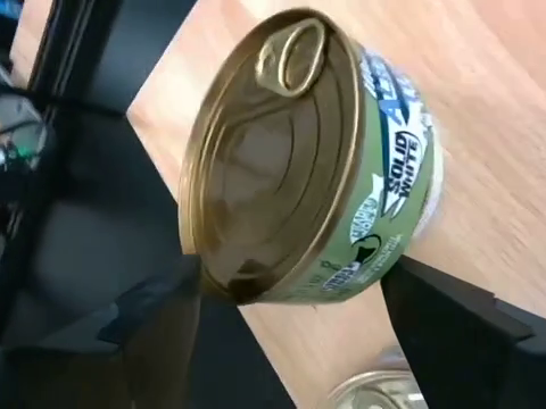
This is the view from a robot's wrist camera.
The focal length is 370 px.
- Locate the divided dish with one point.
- not in this picture
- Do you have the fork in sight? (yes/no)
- no
